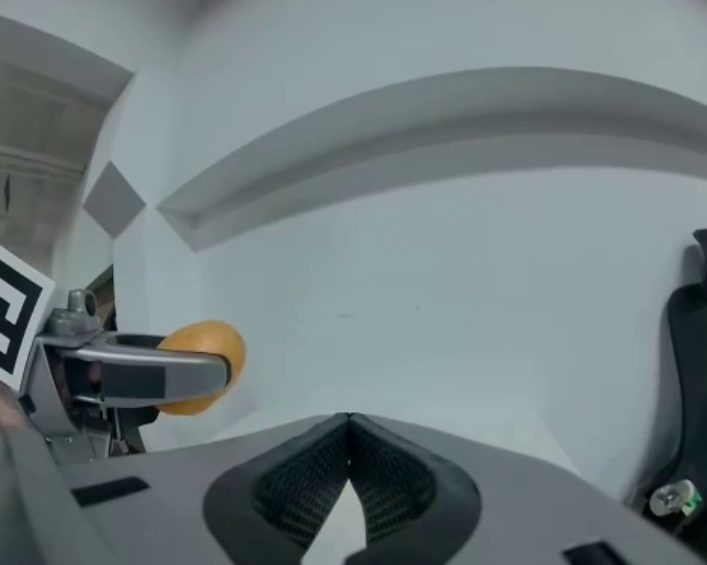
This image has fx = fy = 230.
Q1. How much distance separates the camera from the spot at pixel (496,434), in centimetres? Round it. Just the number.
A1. 37

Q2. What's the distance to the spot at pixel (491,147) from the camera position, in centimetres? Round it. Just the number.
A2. 44

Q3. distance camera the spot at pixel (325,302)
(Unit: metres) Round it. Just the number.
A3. 0.57

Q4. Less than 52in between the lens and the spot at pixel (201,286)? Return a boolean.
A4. true

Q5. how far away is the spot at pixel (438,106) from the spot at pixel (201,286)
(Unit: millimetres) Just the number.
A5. 890

